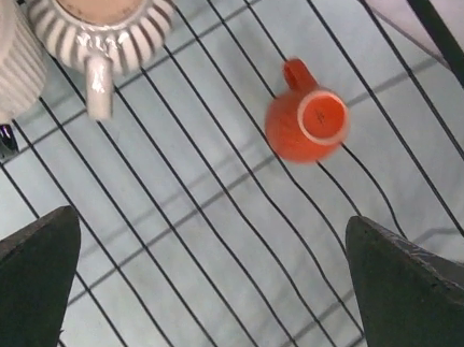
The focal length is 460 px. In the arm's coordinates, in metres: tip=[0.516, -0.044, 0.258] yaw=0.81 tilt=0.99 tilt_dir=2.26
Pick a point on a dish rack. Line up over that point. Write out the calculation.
Dish rack: pixel (211, 342)
Where the gripper would land: (159, 222)
Error right in the image: about 0.043 m
Error up in the image: about -0.099 m
Image right, in the arm's axes = (cos(yaw), sin(yaw)) = (cos(0.81), sin(0.81)) = (0.689, 0.724)
Image up, in the arm's axes = (-sin(yaw), cos(yaw)) = (-0.724, 0.689)
Move = error right * image right + error up * image up = 0.043 * (0.689, 0.724) + (-0.099) * (-0.724, 0.689) = (0.101, -0.037) m
Goal = tip + move = (0.516, -0.044) + (0.101, -0.037) = (0.617, -0.081) m
Distance to move = sqrt(0.101^2 + (-0.037)^2) = 0.108 m
Already lined up (within 0.02 m)? 0.108 >= 0.02, so no
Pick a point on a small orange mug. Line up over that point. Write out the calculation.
Small orange mug: pixel (306, 124)
Where the gripper would land: (159, 222)
Error right in the image: about 0.099 m
Error up in the image: about 0.070 m
Image right, in the arm's axes = (cos(yaw), sin(yaw)) = (cos(0.81), sin(0.81)) = (0.689, 0.724)
Image up, in the arm's axes = (-sin(yaw), cos(yaw)) = (-0.724, 0.689)
Move = error right * image right + error up * image up = 0.099 * (0.689, 0.724) + 0.070 * (-0.724, 0.689) = (0.018, 0.120) m
Goal = tip + move = (0.516, -0.044) + (0.018, 0.120) = (0.534, 0.076) m
Distance to move = sqrt(0.018^2 + 0.120^2) = 0.121 m
Already lined up (within 0.02 m)? 0.121 >= 0.02, so no
